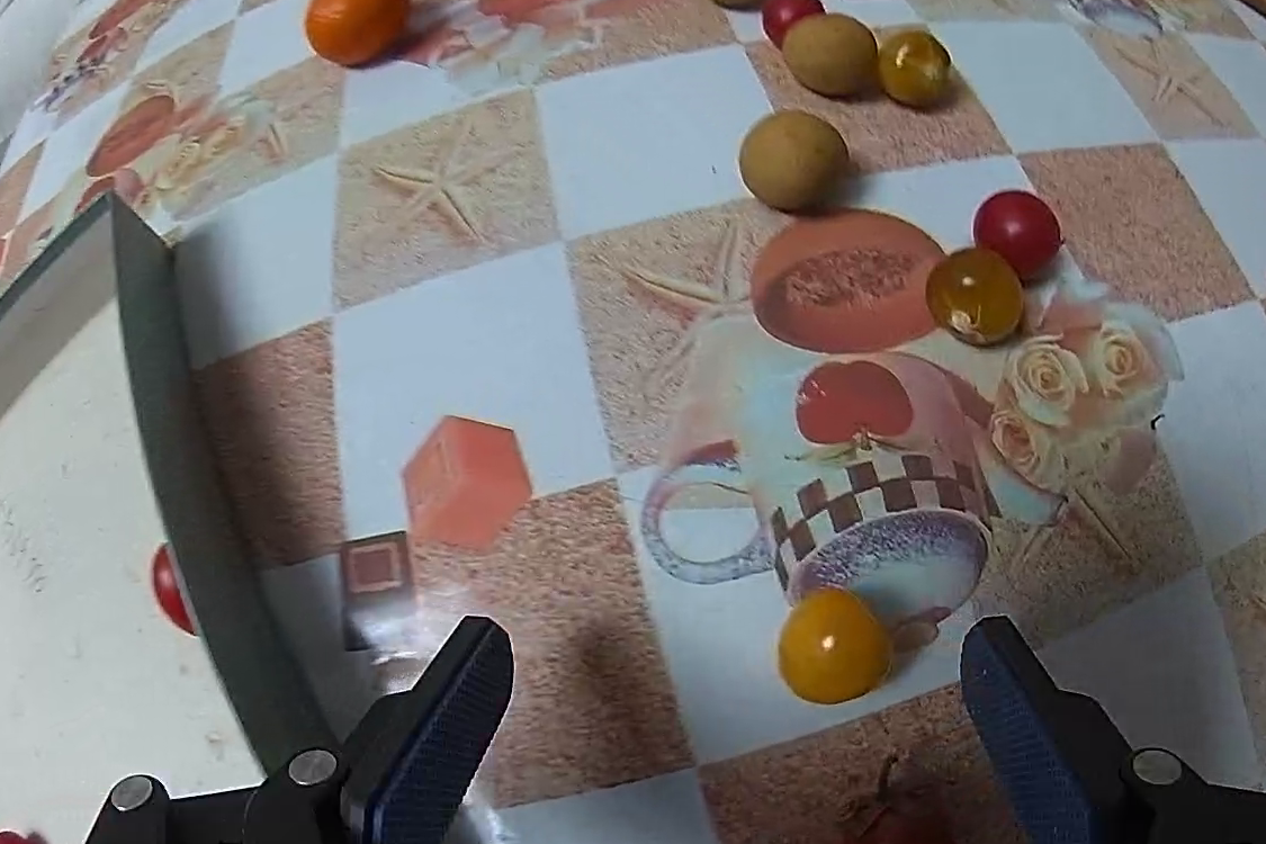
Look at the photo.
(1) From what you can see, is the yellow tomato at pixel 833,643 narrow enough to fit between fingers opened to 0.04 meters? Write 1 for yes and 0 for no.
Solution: 1
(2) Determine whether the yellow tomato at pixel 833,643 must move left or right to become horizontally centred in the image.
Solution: Left.
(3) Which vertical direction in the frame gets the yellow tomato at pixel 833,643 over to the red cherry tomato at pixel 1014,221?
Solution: Up.
